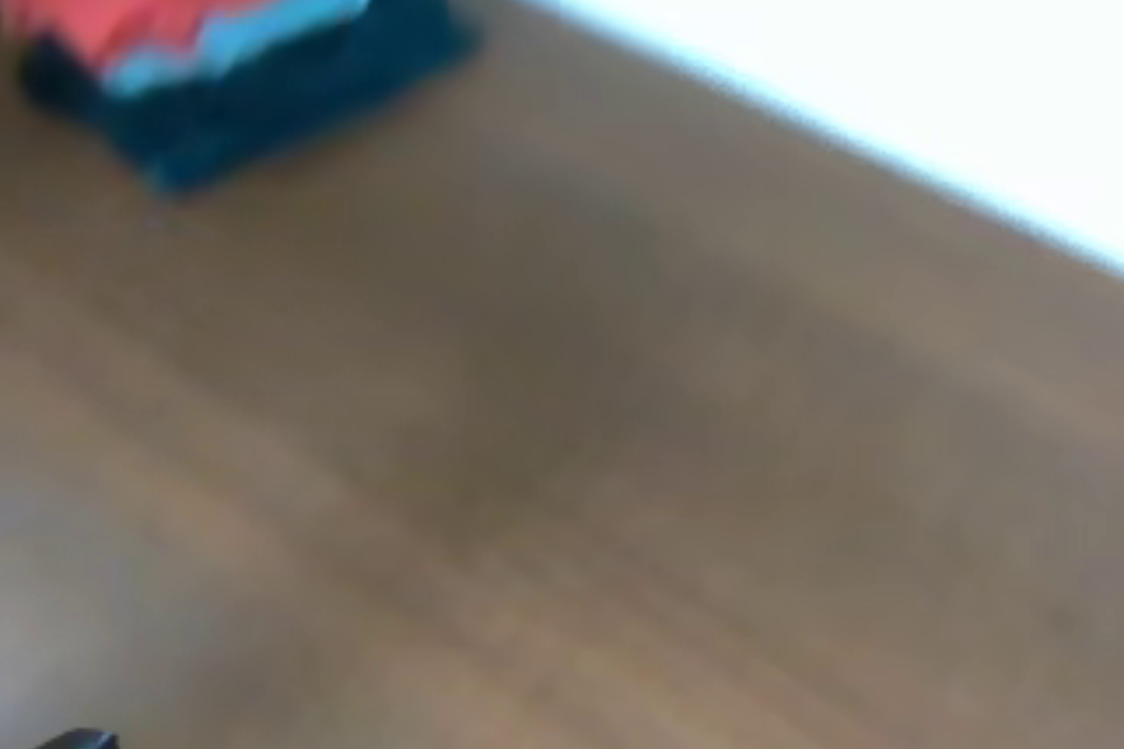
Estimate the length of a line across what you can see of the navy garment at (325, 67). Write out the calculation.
Physical size ~ 28.7 cm
Opposite edges: (80, 121), (473, 35)
Apparent size = sqrt((473 - 80)**2 + (121 - 35)**2) = 402 px
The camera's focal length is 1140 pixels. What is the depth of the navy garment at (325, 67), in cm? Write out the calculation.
Depth = focal length * physical size / apparent size = 1140 * 28.7 / 402 = 81.4 cm
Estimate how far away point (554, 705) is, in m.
0.58
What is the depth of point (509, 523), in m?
0.64
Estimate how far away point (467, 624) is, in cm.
60.0
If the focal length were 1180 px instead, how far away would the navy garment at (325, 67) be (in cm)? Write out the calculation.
Depth = focal length * physical size / apparent size = 1180 * 28.7 / 402 = 84.2 cm
